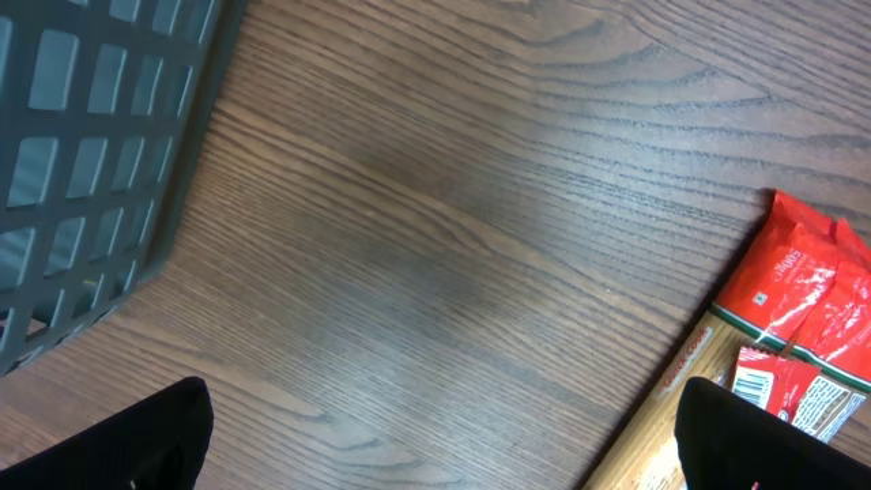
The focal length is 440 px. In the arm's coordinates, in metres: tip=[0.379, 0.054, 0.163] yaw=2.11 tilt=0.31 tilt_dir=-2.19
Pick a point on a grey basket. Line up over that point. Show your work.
Grey basket: at (113, 63)
Going straight down, the gripper lands at: (472, 253)
Error right in the picture: about -0.133 m
Error up in the picture: about 0.088 m
Picture right, in the arm's axes = (cos(yaw), sin(yaw)) = (cos(2.11), sin(2.11)) = (-0.513, 0.858)
Picture up, in the arm's axes = (-sin(yaw), cos(yaw)) = (-0.858, -0.513)
Move = error right * picture right + error up * picture up = -0.133 * (-0.513, 0.858) + 0.088 * (-0.858, -0.513) = (-0.007, -0.159) m
New position = tip + move = (0.379, 0.054) + (-0.007, -0.159) = (0.372, -0.105) m
Distance to move = sqrt((-0.007)^2 + (-0.159)^2) = 0.159 m
Lined up before moving (within 0.02 m)? 0.159 >= 0.02, so no
